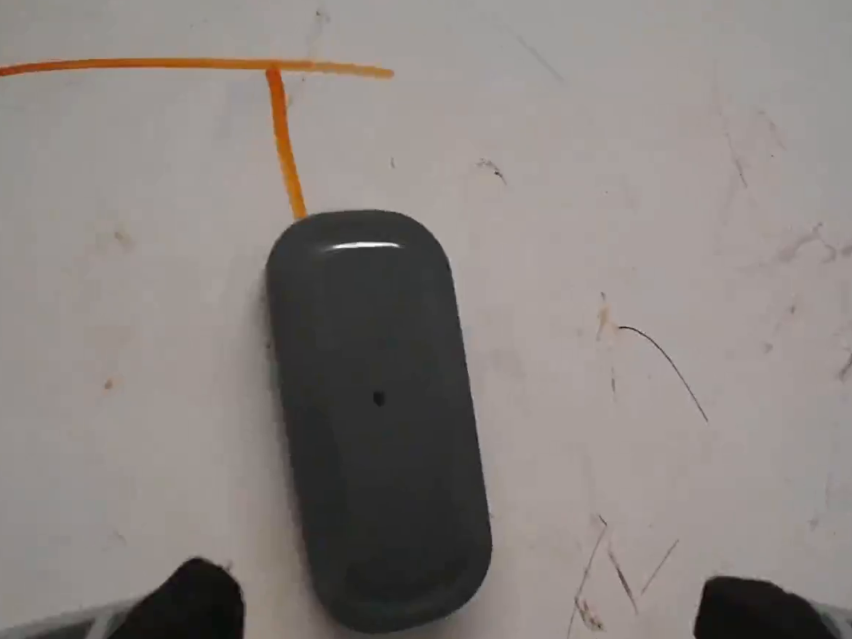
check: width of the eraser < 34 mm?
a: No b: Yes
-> a
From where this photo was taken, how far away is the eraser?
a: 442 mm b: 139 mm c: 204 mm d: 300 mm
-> c
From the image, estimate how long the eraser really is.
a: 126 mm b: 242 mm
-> a
